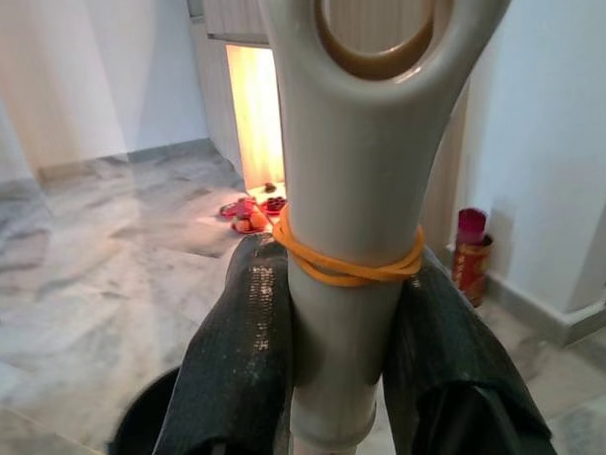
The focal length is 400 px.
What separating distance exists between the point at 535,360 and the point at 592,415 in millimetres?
159

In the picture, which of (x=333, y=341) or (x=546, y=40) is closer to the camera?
(x=333, y=341)

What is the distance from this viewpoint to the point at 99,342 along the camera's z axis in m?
1.19

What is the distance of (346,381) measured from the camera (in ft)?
0.26

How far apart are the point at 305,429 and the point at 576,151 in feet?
3.47

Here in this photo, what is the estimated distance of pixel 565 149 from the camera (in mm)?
934

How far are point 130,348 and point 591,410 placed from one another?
1.19 meters

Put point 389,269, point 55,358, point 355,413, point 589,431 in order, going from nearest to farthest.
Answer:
point 389,269 < point 355,413 < point 589,431 < point 55,358

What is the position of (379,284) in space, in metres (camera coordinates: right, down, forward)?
(0.012, 0.009, 0.064)

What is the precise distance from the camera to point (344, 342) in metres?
0.07

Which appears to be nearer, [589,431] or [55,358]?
[589,431]

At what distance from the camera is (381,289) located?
65 millimetres

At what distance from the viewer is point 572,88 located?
89.3cm

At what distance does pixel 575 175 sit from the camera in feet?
3.04

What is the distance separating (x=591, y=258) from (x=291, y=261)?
1.13m

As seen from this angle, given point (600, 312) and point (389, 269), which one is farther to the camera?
point (600, 312)

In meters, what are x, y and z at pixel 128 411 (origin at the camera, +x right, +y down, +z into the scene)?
(-0.291, 0.306, 0.668)

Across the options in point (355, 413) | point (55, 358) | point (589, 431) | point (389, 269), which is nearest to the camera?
point (389, 269)

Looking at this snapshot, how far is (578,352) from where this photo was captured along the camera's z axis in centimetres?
105.5

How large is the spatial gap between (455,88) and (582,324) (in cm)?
125.5

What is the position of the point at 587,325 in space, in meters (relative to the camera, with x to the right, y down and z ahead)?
(0.769, 0.264, 1.079)

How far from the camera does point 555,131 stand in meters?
0.94
